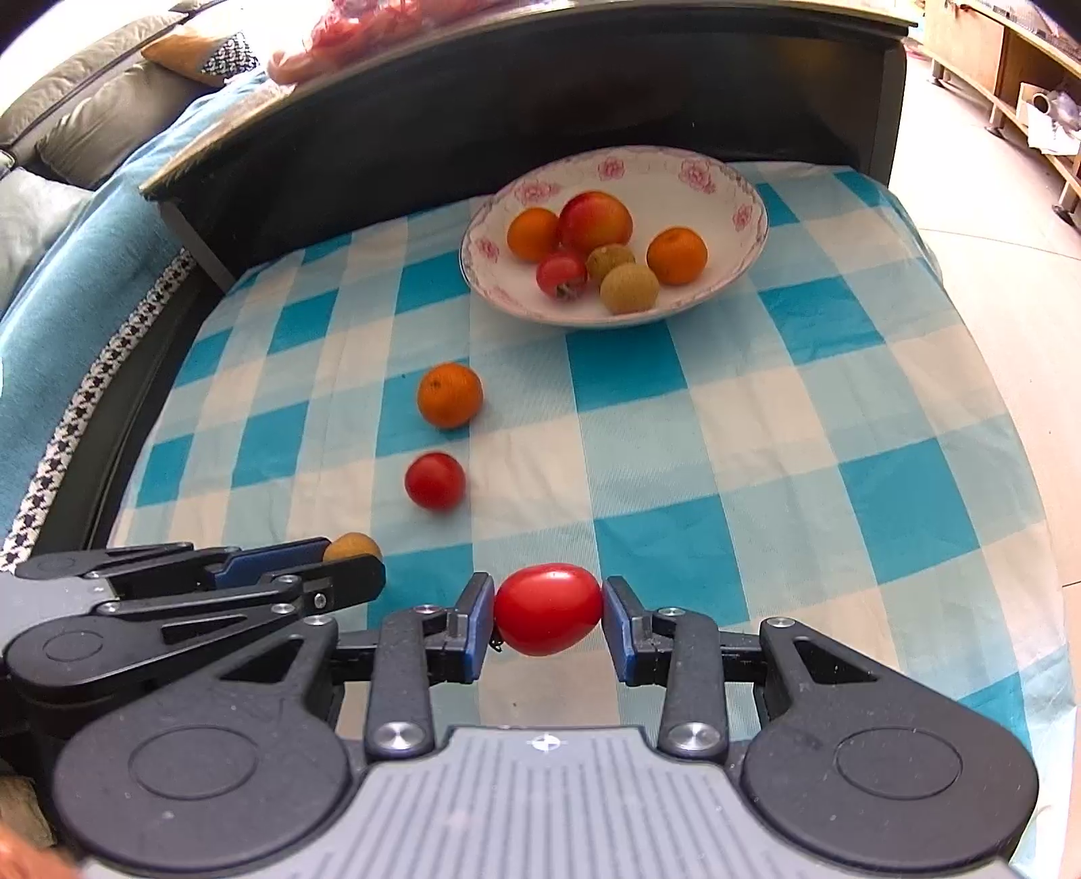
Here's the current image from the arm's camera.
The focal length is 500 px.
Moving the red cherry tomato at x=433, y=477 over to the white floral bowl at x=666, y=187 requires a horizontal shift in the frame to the right.
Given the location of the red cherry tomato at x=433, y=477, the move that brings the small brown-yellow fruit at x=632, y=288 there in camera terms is 3.7 inches to the left, 3.7 inches down and 0.5 inches back.
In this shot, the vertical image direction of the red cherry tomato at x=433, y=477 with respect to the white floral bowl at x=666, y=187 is down.
